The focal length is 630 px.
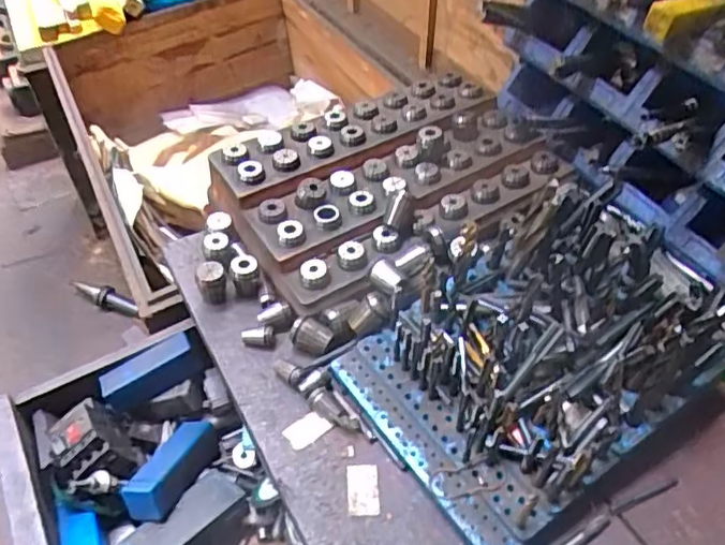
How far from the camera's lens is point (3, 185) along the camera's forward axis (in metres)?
1.919

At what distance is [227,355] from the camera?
630 millimetres

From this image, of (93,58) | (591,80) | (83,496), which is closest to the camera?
(83,496)

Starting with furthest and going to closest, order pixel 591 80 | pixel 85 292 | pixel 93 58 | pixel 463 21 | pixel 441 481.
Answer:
pixel 85 292, pixel 93 58, pixel 463 21, pixel 591 80, pixel 441 481

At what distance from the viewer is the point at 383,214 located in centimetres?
68.6

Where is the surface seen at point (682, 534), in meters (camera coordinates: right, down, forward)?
(0.262, 0.214, 0.519)

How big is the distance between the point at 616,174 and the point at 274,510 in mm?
532

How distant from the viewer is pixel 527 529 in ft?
1.638

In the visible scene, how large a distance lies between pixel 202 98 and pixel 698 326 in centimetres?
132.4

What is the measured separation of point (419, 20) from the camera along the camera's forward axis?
1126 mm

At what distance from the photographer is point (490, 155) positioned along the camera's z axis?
74.7 centimetres

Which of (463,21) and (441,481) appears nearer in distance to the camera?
(441,481)

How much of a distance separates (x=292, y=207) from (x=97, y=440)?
0.309 meters

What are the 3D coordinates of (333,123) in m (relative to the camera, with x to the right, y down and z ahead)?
(-0.036, -0.179, 0.765)

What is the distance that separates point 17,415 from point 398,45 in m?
0.903

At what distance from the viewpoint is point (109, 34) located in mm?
1356

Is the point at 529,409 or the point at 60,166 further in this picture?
the point at 60,166

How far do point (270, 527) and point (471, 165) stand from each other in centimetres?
45.3

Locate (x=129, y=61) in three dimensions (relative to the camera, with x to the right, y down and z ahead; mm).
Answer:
(-529, -478, 1440)

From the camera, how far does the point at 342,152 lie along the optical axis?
0.748 metres

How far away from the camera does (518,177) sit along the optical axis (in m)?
0.727

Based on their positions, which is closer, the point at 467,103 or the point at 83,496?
the point at 83,496

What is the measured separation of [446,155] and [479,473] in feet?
1.208
